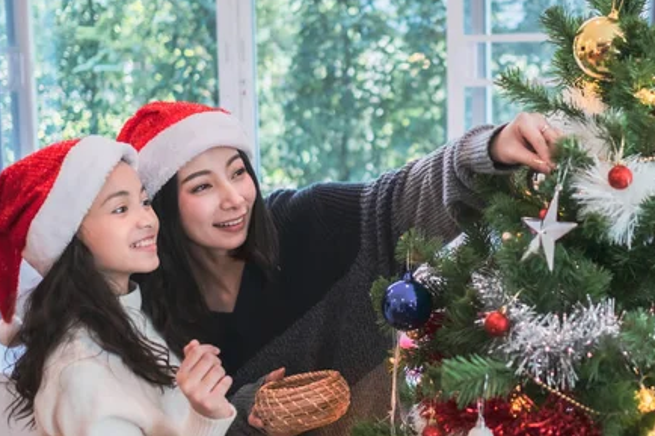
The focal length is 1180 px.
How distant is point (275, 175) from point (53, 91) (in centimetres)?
79

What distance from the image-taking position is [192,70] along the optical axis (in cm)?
351

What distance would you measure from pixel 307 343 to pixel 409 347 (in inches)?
19.1

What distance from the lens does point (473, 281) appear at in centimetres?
129

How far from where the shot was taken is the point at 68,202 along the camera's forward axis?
159cm

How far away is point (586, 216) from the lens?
1.17 meters

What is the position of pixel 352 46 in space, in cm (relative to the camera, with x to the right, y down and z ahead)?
(7, -48, 329)

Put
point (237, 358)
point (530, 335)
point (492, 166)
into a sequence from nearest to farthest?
point (530, 335) < point (492, 166) < point (237, 358)

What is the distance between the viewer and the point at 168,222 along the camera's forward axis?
1777mm

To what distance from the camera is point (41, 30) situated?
12.1ft

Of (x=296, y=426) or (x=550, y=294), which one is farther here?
(x=296, y=426)

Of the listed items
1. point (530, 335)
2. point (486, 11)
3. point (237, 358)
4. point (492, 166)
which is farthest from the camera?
point (486, 11)

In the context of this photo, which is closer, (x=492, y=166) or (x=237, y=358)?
(x=492, y=166)

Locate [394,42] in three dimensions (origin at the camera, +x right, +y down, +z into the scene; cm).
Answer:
(18, -48, 323)

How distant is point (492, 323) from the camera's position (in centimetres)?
116

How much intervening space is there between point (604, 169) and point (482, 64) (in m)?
1.98

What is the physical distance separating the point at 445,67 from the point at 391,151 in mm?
286

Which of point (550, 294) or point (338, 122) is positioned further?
point (338, 122)

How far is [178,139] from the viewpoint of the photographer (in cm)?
175

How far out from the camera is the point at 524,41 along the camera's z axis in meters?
3.04

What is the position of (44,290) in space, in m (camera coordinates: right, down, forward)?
(-0.39, 0.10, 1.63)

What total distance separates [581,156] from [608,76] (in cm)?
11

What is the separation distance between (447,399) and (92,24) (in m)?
2.63
